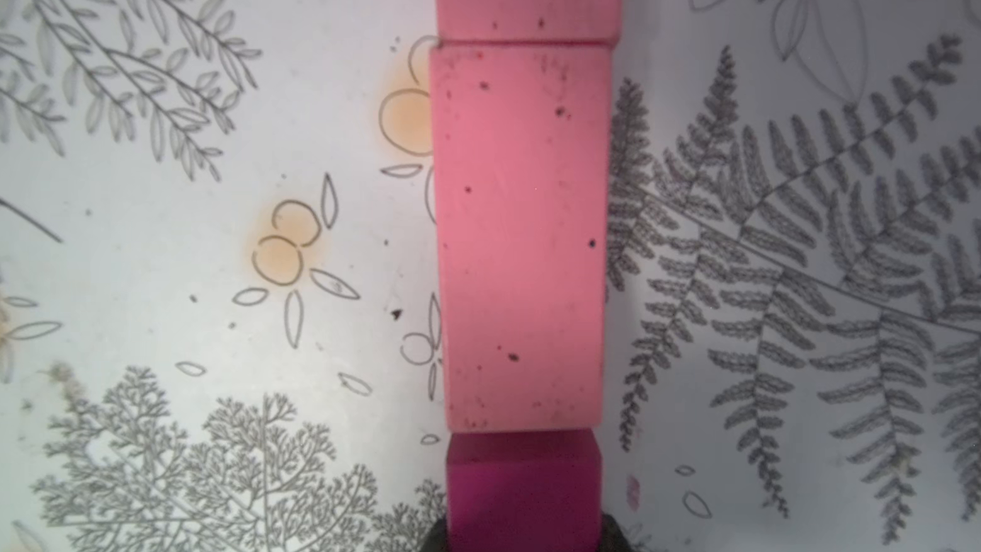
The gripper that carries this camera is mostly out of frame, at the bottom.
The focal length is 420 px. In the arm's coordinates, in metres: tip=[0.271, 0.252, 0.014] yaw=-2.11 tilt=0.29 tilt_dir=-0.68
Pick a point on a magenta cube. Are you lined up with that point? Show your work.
Magenta cube: pixel (521, 522)
Going straight down, the gripper lands at: (522, 541)
Gap right in the image ~ -0.001 m
Gap up in the image ~ 0.013 m
Image right, in the arm's axes = (cos(yaw), sin(yaw)) = (cos(-2.11), sin(-2.11)) = (-0.513, -0.858)
Image up, in the arm's axes = (-sin(yaw), cos(yaw)) = (0.858, -0.513)
Move = gap right * image right + gap up * image up = -0.001 * (-0.513, -0.858) + 0.013 * (0.858, -0.513) = (0.012, -0.006) m
Target = tip + move = (0.271, 0.252) + (0.012, -0.006) = (0.283, 0.246) m
Distance to move = sqrt(0.012**2 + (-0.006)**2) = 0.013 m
Lined up (within 0.02 m)? 0.013 < 0.02, so yes
